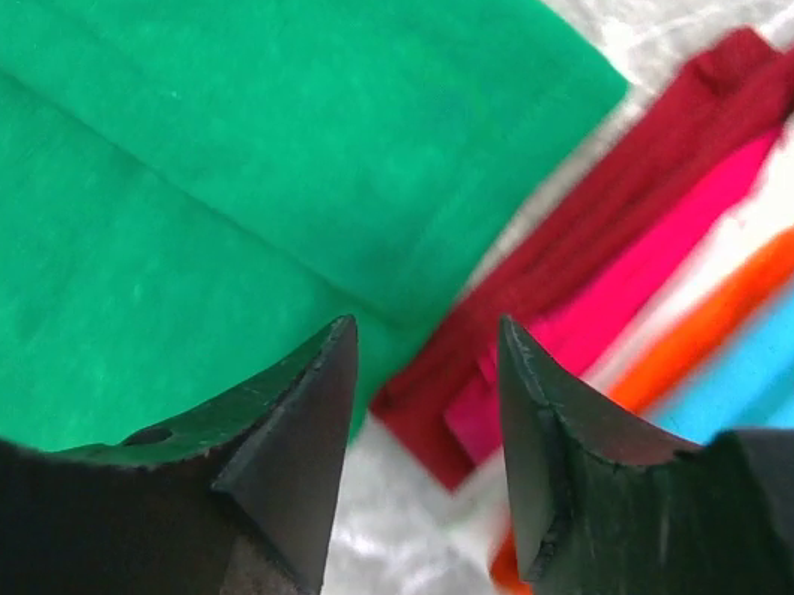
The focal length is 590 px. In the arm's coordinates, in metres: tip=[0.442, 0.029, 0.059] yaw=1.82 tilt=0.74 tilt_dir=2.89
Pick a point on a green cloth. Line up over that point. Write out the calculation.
Green cloth: at (248, 123)
Where the gripper would land: (383, 294)
Gap right in the image ~ -0.035 m
Gap up in the image ~ 0.051 m
Image right, in the arm's axes = (cos(yaw), sin(yaw)) = (cos(1.82), sin(1.82)) = (-0.247, 0.969)
Image up, in the arm's axes = (-sin(yaw), cos(yaw)) = (-0.969, -0.247)
Move = gap right * image right + gap up * image up = -0.035 * (-0.247, 0.969) + 0.051 * (-0.969, -0.247) = (-0.041, -0.047) m
Target = tip + move = (0.442, 0.029) + (-0.041, -0.047) = (0.401, -0.018) m
Length of the move = sqrt((-0.041)**2 + (-0.047)**2) = 0.062 m
Lined up before the move (within 0.02 m)? 0.062 >= 0.02, so no
